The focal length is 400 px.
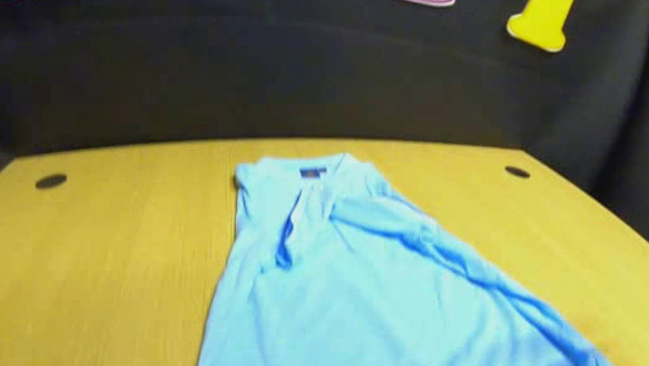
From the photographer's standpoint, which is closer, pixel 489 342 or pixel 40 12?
pixel 489 342

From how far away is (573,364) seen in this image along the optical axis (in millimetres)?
260

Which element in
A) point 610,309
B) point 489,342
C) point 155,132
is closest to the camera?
point 489,342

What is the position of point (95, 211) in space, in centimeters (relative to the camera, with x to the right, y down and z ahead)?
(-27.2, 2.7, 41.8)

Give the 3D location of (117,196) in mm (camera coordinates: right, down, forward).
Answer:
(-261, 10, 458)

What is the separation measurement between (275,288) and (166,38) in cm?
43.8

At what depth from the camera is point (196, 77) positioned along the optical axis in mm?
576

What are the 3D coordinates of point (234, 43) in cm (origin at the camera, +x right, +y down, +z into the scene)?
(-12.8, -24.3, 55.2)

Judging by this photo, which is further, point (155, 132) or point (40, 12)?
point (155, 132)

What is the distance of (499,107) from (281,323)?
0.682 meters

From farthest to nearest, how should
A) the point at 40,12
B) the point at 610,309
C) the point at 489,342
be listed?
1. the point at 40,12
2. the point at 610,309
3. the point at 489,342

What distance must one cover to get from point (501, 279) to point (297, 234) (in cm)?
20.8

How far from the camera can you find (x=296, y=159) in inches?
23.54

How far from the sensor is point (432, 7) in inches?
23.14

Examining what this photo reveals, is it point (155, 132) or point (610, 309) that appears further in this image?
point (155, 132)

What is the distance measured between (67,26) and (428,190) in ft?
1.940

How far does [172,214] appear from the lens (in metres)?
0.426

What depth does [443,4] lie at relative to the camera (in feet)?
1.921

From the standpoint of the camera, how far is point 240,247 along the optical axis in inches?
14.05

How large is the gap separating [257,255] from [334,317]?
0.323ft

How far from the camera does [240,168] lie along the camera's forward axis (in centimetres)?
51.5

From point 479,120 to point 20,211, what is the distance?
0.811m

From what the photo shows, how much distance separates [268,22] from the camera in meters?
0.544
